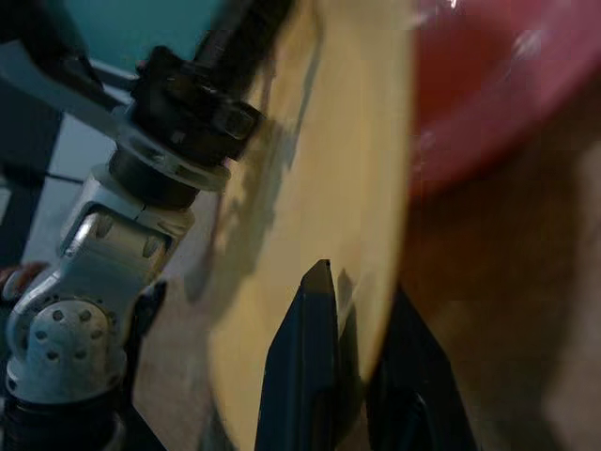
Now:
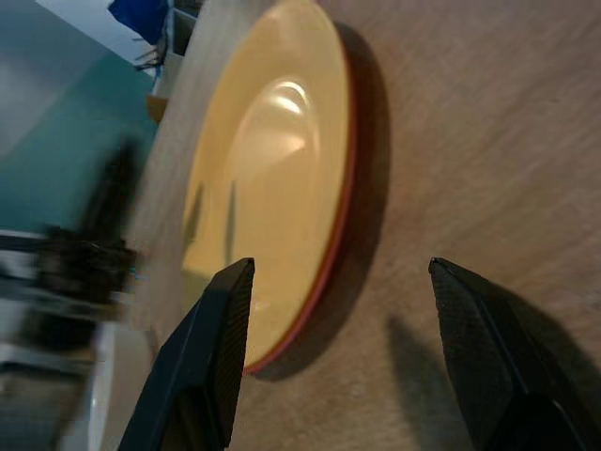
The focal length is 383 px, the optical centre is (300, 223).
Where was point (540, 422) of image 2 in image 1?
on the gripper
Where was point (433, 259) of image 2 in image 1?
on the gripper
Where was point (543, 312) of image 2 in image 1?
on the gripper
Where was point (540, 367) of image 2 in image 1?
on the gripper
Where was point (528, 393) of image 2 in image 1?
on the gripper
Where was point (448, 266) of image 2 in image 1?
on the gripper
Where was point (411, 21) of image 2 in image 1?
out of view
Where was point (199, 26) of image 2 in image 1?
out of view
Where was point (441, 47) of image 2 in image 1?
out of view
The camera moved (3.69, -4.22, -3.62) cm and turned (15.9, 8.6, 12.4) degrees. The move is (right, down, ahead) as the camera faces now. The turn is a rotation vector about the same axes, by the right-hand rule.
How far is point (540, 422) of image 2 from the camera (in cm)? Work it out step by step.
In image 1: it moves with the camera, so can't triangulate
Depth by eye ≈ 6.7 cm
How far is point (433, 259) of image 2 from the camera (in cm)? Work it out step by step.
In image 1: it moves with the camera, so can't triangulate
Depth by eye ≈ 10.4 cm
